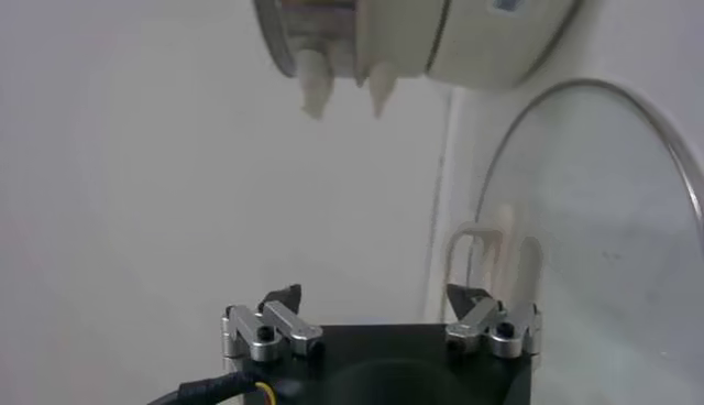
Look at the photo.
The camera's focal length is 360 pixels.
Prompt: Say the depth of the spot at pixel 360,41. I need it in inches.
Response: 10 in.

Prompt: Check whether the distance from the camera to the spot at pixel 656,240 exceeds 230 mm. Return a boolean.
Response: False

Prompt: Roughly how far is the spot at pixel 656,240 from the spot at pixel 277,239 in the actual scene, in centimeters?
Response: 58 cm.

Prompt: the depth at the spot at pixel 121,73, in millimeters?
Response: 638 mm.

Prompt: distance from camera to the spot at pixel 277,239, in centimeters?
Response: 67 cm.

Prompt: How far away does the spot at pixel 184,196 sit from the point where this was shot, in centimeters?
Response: 67 cm.

